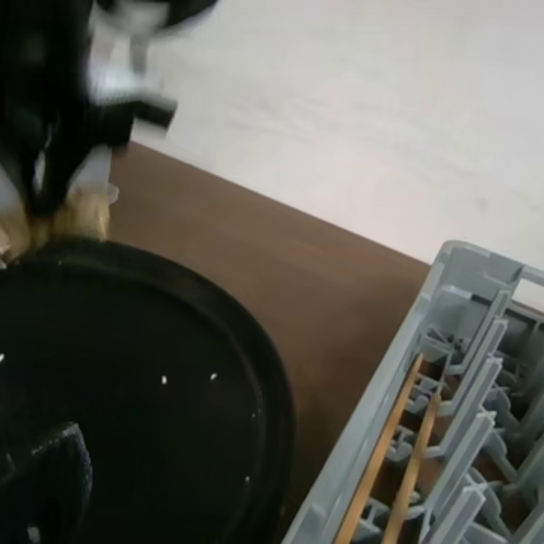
Is the round black tray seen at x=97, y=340 located at the right of the gripper, in this picture?
A. No B. Yes
Answer:
A
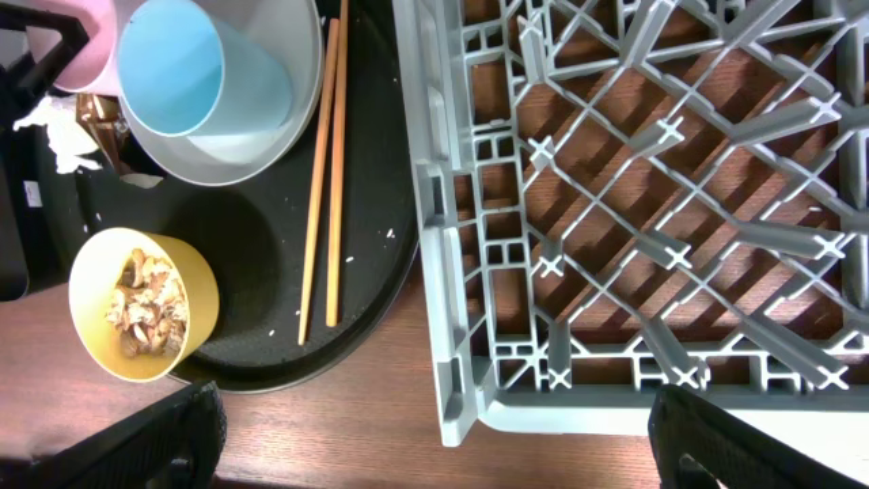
Is the round black tray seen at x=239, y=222 located at the right of the gripper, in this picture?
A. Yes B. No
Answer:
B
